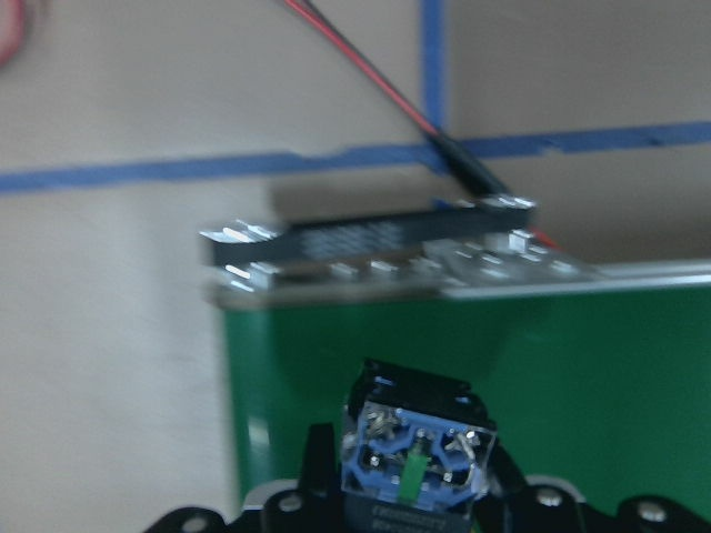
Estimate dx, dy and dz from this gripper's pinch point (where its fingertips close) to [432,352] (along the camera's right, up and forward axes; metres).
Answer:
(0.014, 0.028, 0.022)

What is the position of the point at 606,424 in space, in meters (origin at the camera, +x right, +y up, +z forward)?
(0.095, -0.060, 0.198)

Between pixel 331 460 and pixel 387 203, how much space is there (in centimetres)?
12.0

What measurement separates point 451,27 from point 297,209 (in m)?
0.098

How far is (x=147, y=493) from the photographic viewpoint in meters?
0.260

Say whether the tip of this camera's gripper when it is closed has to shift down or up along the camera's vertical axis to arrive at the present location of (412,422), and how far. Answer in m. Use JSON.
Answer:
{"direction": "up", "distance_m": 0.020}

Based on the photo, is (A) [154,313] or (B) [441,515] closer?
(B) [441,515]

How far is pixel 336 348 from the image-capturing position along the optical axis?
177mm

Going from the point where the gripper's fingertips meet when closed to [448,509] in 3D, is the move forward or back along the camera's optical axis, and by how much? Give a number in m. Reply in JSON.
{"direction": "back", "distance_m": 0.035}

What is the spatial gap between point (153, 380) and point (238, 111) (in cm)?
13.0

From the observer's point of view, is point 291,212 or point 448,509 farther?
point 291,212

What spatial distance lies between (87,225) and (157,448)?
11.2cm

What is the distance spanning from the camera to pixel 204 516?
0.106 m

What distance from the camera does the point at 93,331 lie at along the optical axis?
0.776ft

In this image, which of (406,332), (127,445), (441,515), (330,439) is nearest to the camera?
(441,515)

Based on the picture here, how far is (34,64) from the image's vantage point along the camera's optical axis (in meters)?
0.207

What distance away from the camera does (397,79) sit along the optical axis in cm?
21.4

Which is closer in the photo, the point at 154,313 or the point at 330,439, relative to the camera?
the point at 330,439

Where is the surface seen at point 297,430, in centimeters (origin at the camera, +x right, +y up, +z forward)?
(-2.2, -5.8, 18.5)

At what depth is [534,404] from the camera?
19.4 centimetres

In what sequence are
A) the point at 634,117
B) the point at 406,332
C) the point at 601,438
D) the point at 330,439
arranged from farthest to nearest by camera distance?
1. the point at 634,117
2. the point at 601,438
3. the point at 406,332
4. the point at 330,439

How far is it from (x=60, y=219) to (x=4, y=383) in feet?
0.288

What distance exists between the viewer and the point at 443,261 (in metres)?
0.184

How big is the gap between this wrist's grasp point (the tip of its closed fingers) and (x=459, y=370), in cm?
4.2

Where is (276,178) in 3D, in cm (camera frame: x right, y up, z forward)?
(-3.5, 3.8, 21.8)

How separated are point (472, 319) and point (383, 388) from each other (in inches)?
2.37

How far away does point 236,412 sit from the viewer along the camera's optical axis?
0.603 feet
